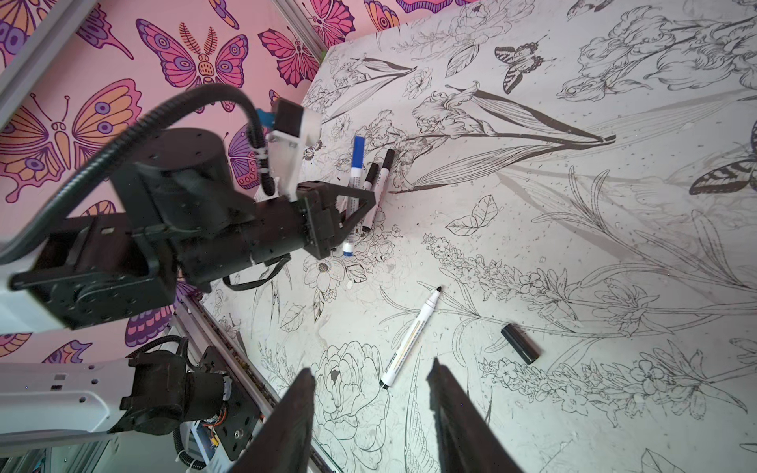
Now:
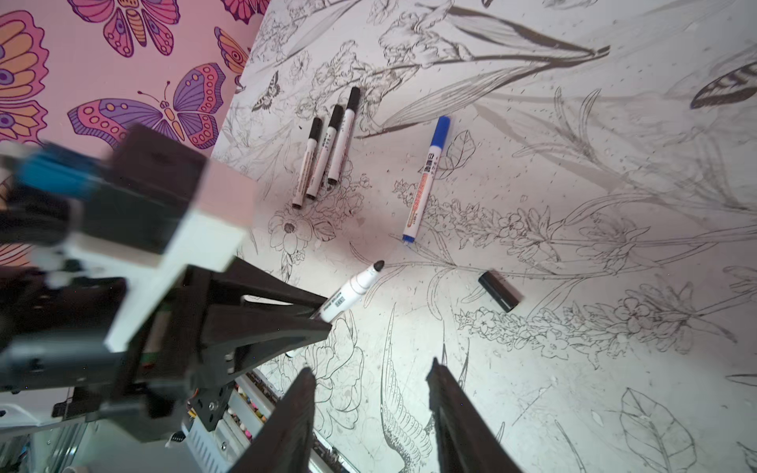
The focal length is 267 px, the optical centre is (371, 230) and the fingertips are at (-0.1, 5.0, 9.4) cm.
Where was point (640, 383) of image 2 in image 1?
[658, 445]
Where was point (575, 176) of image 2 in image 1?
[588, 244]
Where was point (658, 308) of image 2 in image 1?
[671, 373]
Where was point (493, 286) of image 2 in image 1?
[514, 338]
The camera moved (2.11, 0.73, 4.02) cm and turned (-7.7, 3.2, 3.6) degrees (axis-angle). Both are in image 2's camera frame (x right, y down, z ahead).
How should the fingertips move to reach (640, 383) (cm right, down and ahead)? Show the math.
Match in image 1: (658, 445)
Lens distortion: small
With the camera's turn undone = (658, 445) rotated by (7.7, -3.2, -3.6) degrees = (616, 367)
Shift in x = 616 - 640 = -24 px
Pixels from centre = 616 - 371 = 245 px
Depth = (focal length × move right - pixels from centre × move ahead) / shift = (267 × 2.11 - 245 × 4.02) / (-24) = (563.37 - 984.9) / (-24) = -421.53 / (-24) = 17.6 cm
Right of the camera ≈ 17.8 cm
Down from the camera ≈ 9.5 cm
Offset = (right, down, depth) - fingertips = (17.8, 9.5, 17.6) - (-0.1, 5.0, 9.4) = (17.9, 4.5, 8.2) cm
Between the fingers? no
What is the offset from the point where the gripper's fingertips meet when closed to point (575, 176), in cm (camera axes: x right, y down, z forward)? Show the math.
Match in image 1: (588, 244)
Lens distortion: small, but non-square pixels can throw off triangulation
Depth ≈ 22.8 cm
Right of the camera ≈ 17.5 cm
Down from the camera ≈ -4.3 cm
Offset = (right, down, depth) - fingertips = (17.5, -4.3, 22.8) - (-0.1, 5.0, 9.4) = (17.6, -9.3, 13.4) cm
Between the fingers? no
